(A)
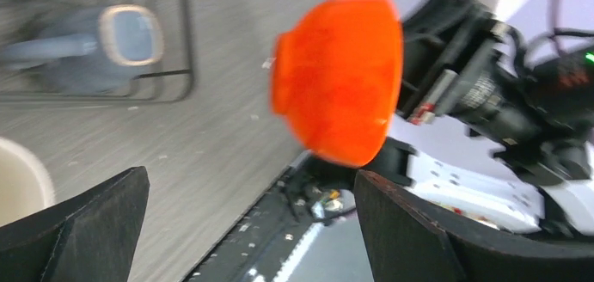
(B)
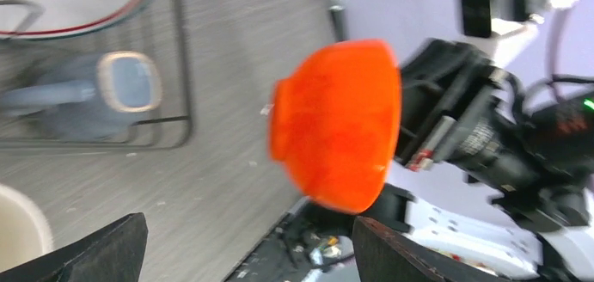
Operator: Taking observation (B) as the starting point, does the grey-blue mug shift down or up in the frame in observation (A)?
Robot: up
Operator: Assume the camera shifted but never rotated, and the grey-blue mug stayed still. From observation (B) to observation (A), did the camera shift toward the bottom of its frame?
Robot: yes
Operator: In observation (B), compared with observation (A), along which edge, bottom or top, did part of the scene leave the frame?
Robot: bottom
